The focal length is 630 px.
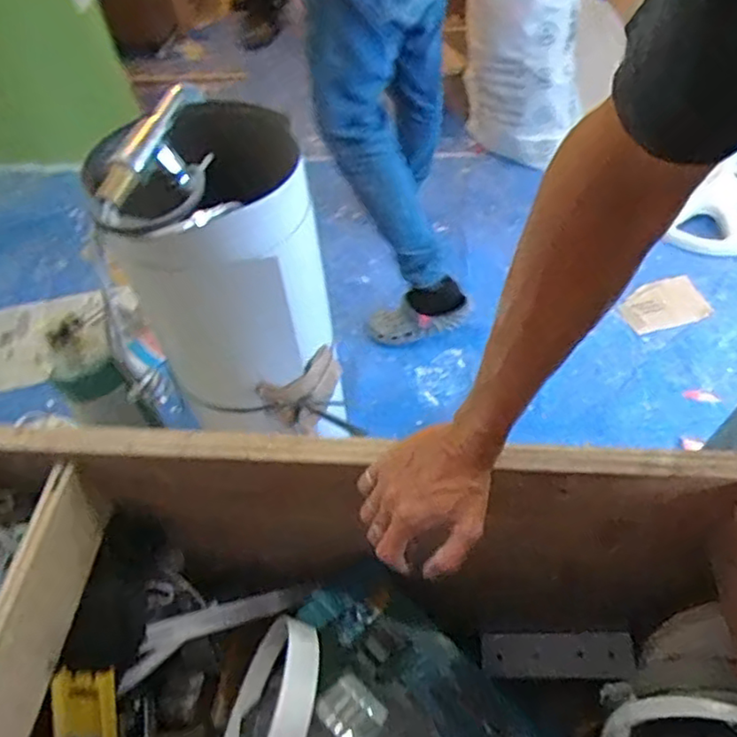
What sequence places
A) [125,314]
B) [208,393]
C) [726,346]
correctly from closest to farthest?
[208,393] → [726,346] → [125,314]

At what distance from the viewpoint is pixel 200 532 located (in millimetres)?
747

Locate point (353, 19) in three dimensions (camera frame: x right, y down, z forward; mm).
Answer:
(-28, -667, 1199)

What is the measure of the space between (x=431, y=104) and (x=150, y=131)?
2.974 ft

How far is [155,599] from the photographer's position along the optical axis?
725 mm

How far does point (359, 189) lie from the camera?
1387mm

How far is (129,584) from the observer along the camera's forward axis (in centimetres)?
71.1

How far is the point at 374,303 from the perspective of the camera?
1.676 metres

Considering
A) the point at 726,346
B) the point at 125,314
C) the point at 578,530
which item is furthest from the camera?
the point at 125,314

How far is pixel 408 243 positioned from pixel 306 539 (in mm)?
867

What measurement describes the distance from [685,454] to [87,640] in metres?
0.637

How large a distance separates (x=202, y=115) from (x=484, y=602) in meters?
0.789

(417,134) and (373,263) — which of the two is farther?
(373,263)

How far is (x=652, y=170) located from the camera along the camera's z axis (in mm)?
337

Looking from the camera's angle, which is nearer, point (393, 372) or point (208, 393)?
point (208, 393)

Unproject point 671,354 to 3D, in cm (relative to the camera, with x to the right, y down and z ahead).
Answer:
(73.0, -3.3, 151.4)

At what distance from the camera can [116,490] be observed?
0.687m

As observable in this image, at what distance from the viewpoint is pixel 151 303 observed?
0.997 m

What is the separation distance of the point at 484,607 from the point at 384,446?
10.37 inches

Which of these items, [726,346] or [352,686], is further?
[726,346]

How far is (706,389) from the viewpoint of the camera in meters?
1.448

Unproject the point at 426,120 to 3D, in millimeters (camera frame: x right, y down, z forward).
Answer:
(149, -638, 1613)

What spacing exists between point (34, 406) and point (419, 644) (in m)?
1.337
